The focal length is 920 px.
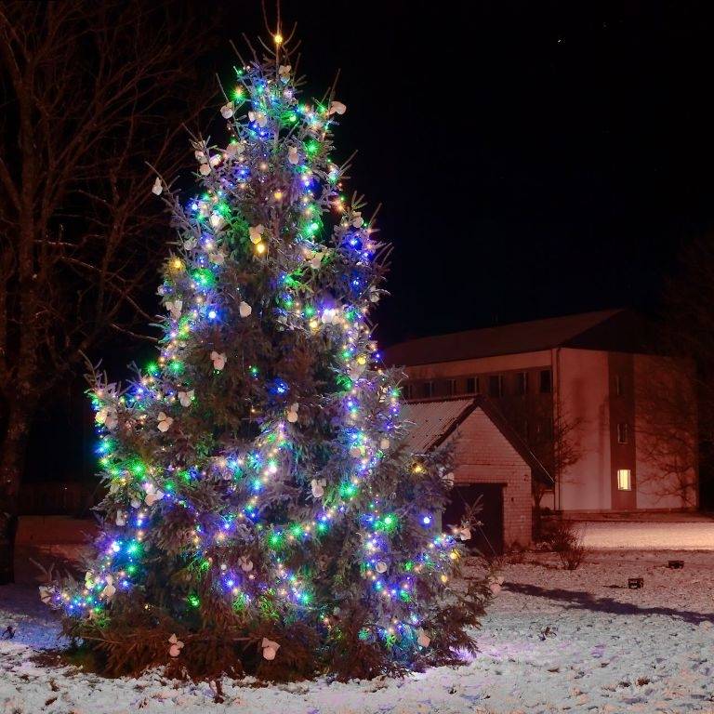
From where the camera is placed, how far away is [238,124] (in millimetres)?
9492

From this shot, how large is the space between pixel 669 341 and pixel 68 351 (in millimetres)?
34233

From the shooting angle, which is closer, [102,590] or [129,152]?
[102,590]

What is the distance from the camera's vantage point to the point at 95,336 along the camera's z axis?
16672 millimetres

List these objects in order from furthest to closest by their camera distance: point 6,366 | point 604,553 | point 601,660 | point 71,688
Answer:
point 604,553, point 6,366, point 601,660, point 71,688

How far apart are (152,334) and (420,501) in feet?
35.0

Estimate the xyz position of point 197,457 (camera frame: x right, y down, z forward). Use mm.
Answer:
(-1513, 957, 8750)

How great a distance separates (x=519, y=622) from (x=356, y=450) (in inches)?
192

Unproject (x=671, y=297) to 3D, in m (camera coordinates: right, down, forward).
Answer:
(14.37, -2.74, 42.09)

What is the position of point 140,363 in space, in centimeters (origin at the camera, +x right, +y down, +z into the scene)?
(-509, 16, 2172)

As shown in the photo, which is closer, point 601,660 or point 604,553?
point 601,660

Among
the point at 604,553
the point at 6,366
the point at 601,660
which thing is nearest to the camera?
the point at 601,660

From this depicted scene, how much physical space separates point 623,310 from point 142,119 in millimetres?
41363

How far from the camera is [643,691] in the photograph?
26.8 ft

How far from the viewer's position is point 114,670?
8453 millimetres

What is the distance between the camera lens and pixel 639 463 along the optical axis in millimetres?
53594

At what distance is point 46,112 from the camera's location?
625 inches

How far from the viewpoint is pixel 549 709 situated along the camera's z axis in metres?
7.65

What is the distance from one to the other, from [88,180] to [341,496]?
1068 centimetres

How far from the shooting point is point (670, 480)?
54.5m

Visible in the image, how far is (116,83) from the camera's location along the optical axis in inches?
663

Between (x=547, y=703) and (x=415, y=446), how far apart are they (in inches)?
601

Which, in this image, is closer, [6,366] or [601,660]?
[601,660]
